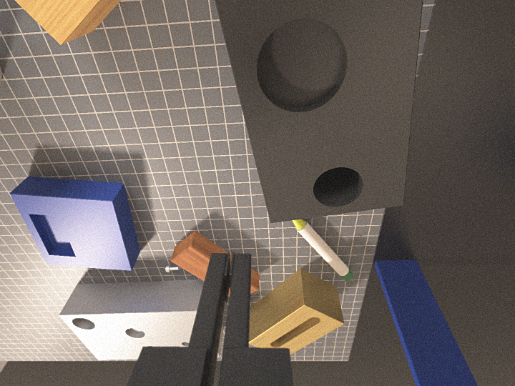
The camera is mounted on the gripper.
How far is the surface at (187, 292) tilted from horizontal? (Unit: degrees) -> 90
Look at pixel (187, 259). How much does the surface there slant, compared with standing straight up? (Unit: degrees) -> 90
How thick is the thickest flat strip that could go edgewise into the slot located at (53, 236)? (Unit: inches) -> 1.0
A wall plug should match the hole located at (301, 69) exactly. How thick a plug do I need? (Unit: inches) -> 1.6
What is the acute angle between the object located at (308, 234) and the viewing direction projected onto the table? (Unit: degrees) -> 40
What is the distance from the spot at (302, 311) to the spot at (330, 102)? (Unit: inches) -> 9.3
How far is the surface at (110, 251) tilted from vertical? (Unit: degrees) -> 90
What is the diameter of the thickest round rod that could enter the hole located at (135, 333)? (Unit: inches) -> 0.9
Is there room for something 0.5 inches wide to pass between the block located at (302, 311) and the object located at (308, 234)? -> yep
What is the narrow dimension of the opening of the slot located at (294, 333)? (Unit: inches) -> 0.5
